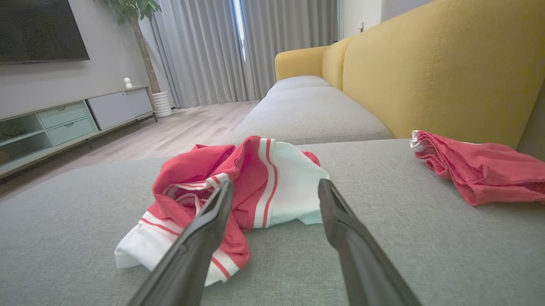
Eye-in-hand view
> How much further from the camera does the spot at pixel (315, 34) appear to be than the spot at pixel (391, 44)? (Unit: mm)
It's 2487mm farther away.
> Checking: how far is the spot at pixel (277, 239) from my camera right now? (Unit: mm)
It's about 227mm away.
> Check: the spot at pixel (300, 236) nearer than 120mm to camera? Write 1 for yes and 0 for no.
0
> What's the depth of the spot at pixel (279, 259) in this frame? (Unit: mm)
It's 207mm away.
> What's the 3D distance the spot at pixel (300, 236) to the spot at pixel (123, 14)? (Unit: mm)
3786mm or so.
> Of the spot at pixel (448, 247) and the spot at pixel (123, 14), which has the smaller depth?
Pretty sure it's the spot at pixel (448, 247).
